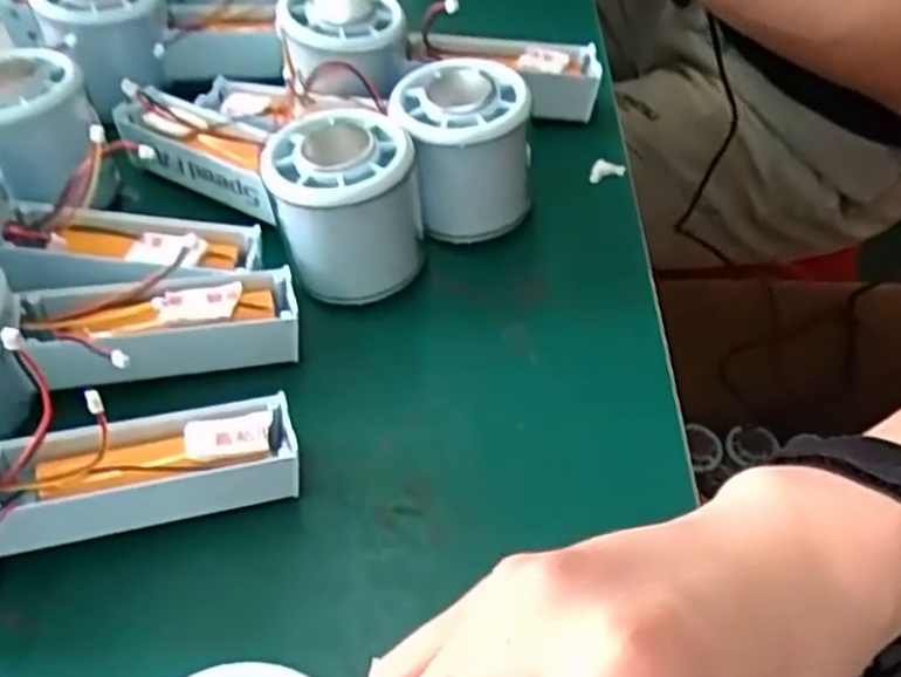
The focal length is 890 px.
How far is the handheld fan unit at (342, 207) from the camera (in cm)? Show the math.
Opposite edges: (342, 108), (342, 305)
True size ≈ 7.8 cm
Size in the image = 305 − 108 = 197 px
Depth = focal length × true size ÷ size in the image = 890 × 7.8 ÷ 197 = 35.2 cm
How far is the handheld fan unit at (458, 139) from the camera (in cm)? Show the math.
Opposite edges: (458, 57), (458, 243)
True size ≈ 7.9 cm
Size in the image = 243 − 57 = 186 px
Depth = focal length × true size ÷ size in the image = 890 × 7.9 ÷ 186 = 37.8 cm
